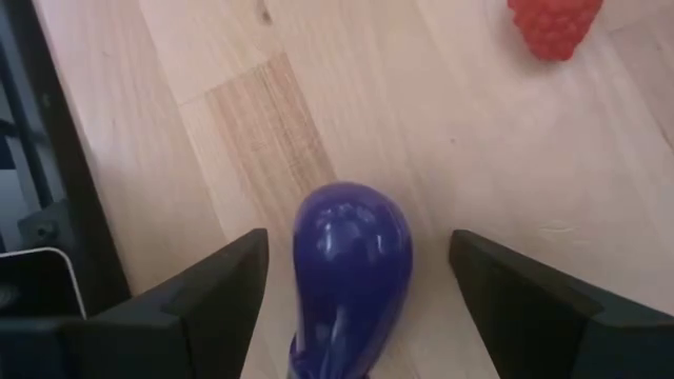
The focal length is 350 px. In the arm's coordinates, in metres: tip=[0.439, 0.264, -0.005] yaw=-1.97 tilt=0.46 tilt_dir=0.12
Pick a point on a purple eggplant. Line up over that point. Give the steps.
Purple eggplant: at (349, 267)
Spot straight below the gripper: (368, 246)
Offset right in the image ≈ -0.002 m
Offset up in the image ≈ -0.003 m
Image right, in the arm's axes = (cos(yaw), sin(yaw)) = (cos(-1.97), sin(-1.97)) = (-0.389, -0.921)
Image up, in the arm's axes = (-sin(yaw), cos(yaw)) = (0.921, -0.389)
Move = offset right × image right + offset up × image up = -0.002 × (-0.389, -0.921) + (-0.003) × (0.921, -0.389) = (-0.002, 0.003) m
Goal = tip + move = (0.439, 0.264) + (-0.002, 0.003) = (0.437, 0.267) m
Length of the move = √((-0.002)² + 0.003²) = 0.004 m
Lined up before moving (within 0.02 m)? 0.004 < 0.02, so yes
